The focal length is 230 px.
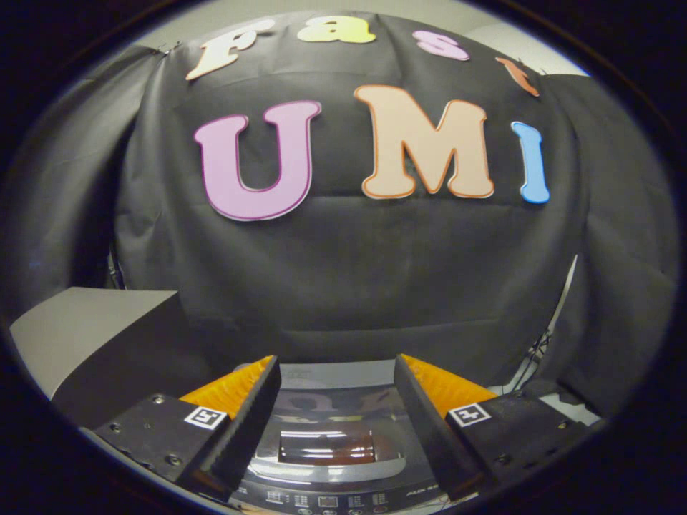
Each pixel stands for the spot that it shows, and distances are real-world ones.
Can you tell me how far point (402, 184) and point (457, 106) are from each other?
0.30 metres

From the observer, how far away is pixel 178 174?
0.43m

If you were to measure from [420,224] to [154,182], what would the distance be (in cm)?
67.0

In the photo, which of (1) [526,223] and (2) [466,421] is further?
(1) [526,223]

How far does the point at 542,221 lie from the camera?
487 millimetres

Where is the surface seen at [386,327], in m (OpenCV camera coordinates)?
(0.102, 0.193, 0.533)

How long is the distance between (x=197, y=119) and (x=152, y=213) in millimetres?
297

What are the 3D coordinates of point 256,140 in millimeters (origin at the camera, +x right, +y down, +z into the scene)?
(-189, -295, 429)

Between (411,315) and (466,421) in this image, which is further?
(411,315)

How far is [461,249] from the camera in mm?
498

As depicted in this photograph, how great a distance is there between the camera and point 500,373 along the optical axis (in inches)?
22.96

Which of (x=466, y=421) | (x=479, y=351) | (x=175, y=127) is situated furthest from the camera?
(x=479, y=351)

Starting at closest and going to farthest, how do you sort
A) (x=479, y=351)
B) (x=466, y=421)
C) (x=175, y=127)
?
1. (x=466, y=421)
2. (x=175, y=127)
3. (x=479, y=351)

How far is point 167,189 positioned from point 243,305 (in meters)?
0.39

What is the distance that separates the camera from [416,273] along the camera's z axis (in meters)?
0.51

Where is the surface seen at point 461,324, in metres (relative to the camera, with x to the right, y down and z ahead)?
(0.310, 0.197, 0.535)

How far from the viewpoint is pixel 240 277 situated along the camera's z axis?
0.50m

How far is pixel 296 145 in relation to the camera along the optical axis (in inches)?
16.82

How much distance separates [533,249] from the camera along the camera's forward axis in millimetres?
506

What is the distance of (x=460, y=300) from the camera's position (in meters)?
0.52

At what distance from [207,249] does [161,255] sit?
15.0 cm

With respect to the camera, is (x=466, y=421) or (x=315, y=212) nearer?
(x=466, y=421)

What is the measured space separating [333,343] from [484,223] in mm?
497
